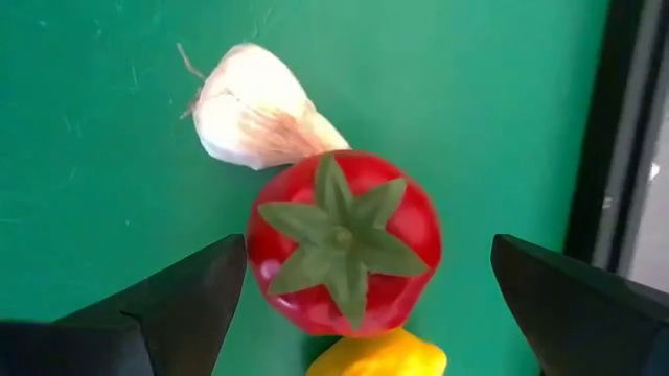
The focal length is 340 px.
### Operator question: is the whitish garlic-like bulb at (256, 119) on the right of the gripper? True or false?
False

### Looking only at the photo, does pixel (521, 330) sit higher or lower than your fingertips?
Lower

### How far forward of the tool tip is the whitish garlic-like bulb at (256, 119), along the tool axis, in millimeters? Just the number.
20

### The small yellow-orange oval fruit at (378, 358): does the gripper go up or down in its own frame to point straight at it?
down

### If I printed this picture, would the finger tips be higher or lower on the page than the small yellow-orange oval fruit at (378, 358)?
Higher

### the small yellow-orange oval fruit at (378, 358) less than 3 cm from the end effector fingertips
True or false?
False

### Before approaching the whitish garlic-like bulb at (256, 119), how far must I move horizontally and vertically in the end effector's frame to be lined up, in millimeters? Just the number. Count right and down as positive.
(-37, -38)

